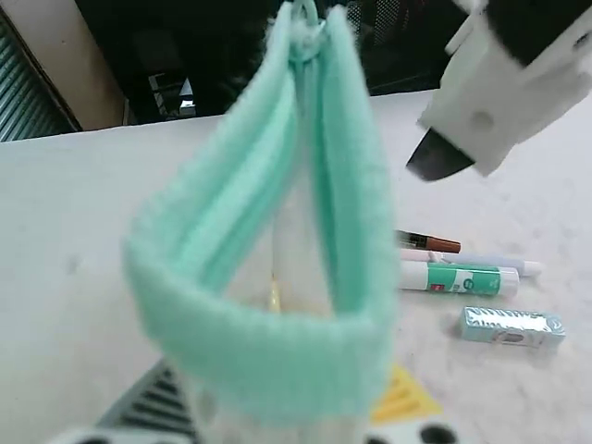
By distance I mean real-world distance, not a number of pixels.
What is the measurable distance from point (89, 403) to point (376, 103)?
0.417 meters

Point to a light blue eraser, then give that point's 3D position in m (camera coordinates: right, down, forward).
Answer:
[513, 327], at (0.137, 0.066, 0.263)

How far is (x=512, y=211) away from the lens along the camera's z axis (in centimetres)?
35.4

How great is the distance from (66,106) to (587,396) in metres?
1.394

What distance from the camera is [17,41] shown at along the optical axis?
1.041 meters

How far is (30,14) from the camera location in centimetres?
107.3

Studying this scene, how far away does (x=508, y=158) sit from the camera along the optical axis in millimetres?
407

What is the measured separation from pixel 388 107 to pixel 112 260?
340 millimetres

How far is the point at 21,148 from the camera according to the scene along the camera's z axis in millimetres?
490

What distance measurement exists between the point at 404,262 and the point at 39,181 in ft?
1.240

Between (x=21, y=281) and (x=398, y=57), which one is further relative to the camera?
(x=398, y=57)

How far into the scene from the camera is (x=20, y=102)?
1050 mm

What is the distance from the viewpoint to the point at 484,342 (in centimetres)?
26.8

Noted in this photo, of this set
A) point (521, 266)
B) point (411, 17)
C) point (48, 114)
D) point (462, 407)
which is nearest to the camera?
point (462, 407)

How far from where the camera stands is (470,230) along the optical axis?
1.120 ft

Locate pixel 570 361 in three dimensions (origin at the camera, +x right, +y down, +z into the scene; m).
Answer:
(0.169, 0.086, 0.257)

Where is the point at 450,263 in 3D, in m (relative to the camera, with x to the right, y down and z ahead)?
(0.115, 0.031, 0.311)

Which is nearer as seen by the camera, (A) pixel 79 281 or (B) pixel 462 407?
(B) pixel 462 407
